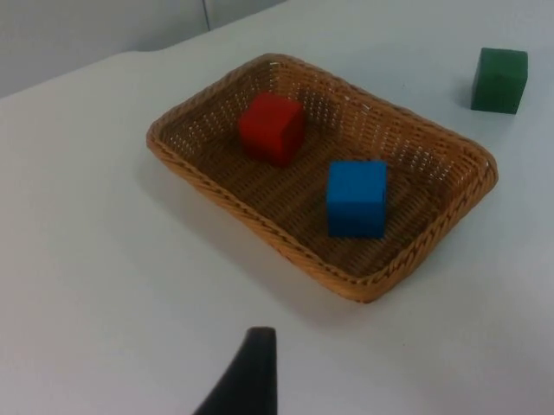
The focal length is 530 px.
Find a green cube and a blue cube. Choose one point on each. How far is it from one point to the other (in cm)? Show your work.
Green cube: pixel (500, 78), depth ~ 56.4 cm
Blue cube: pixel (357, 185), depth ~ 46.0 cm
Gap in the image plane ~ 20.4 cm
Depth gap = 56.4 - 46.0 = 10.4 cm
Total distance = sqrt(gap in the image plane**2 + depth gap**2) = sqrt(20.4**2 + 10.4**2) = 22.9 cm
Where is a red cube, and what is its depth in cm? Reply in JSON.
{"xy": [272, 125], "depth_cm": 52.2}
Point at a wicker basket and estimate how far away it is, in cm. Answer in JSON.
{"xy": [441, 173], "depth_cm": 50.5}
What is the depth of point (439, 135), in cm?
49.3
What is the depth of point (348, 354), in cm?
42.7
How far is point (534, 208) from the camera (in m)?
0.51
